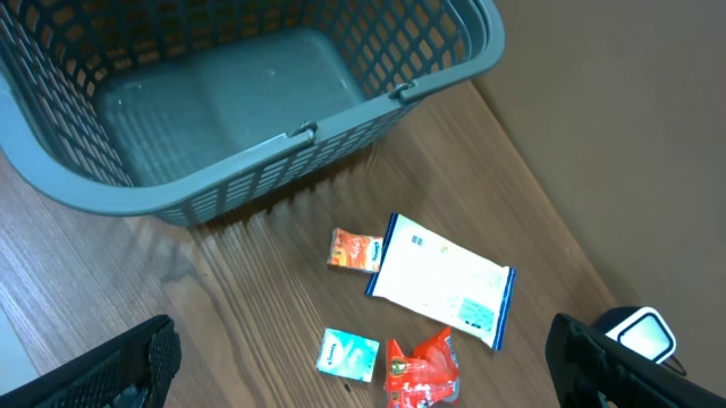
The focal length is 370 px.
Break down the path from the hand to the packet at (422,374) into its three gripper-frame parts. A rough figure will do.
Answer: 8 centimetres to the right / 34 centimetres down / 26 centimetres forward
